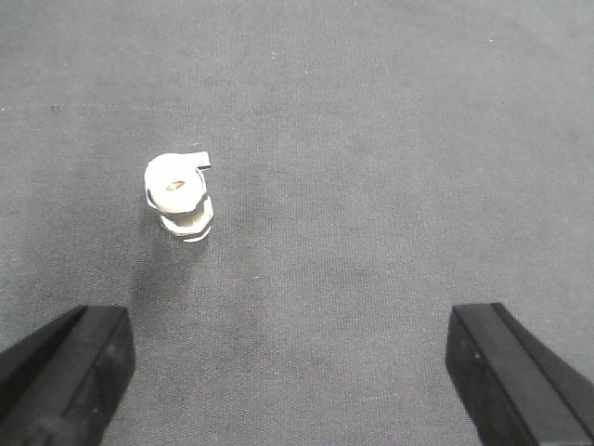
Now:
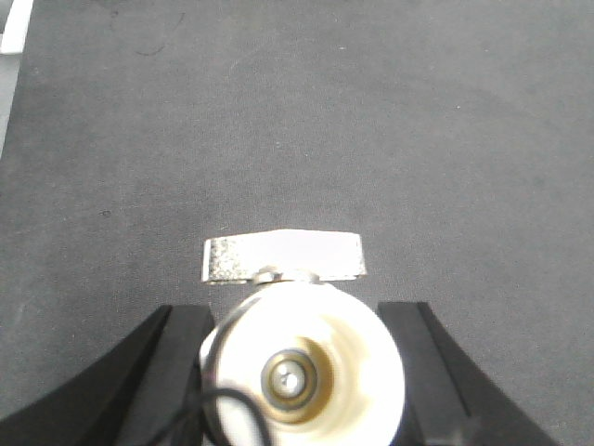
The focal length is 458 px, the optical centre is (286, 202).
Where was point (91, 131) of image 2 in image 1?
[48, 10]
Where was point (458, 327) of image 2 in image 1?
[460, 289]
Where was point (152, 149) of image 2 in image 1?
[121, 40]
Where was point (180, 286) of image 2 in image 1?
[136, 205]
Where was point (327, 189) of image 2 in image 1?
[326, 114]
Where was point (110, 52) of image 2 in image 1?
out of view
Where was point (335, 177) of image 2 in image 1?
[337, 101]
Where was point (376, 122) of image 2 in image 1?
[393, 45]
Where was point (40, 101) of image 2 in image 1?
out of view
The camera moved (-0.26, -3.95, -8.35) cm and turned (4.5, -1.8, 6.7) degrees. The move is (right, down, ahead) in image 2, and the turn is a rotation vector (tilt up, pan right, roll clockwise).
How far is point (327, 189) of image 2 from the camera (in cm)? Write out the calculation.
In image 1: (326, 114)
Lens distortion: small
Corrected for the turn = (326, 114) rotated by (-4.5, 1.8, -6.7) degrees = (332, 146)
Shift in y = 146 - 189 = -43 px
Pixels from centre = 146 - 202 = -56 px
Depth = (focal length * move down - pixels from centre * move ahead) / shift = (458 * (-3.95) - (-56) * (-8.35)) / (-43) = (-1809.1 - 467.6) / (-43) = -2276.7 / (-43) = 52.9 cm
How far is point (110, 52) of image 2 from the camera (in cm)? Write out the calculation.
In image 1: out of view, so can't triangulate
Estimated depth: about 63.3 cm
